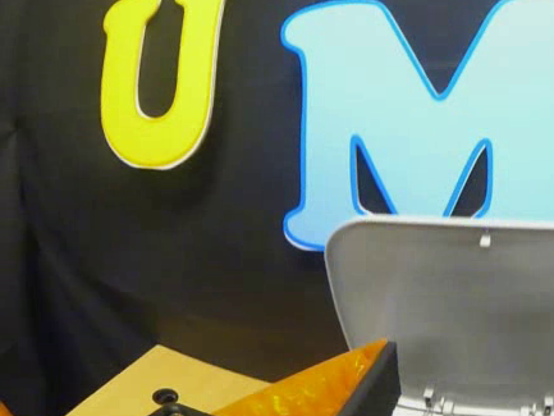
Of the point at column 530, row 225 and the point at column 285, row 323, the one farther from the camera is the point at column 285, row 323.
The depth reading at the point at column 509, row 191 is 13 inches.
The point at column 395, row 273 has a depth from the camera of 9 inches.
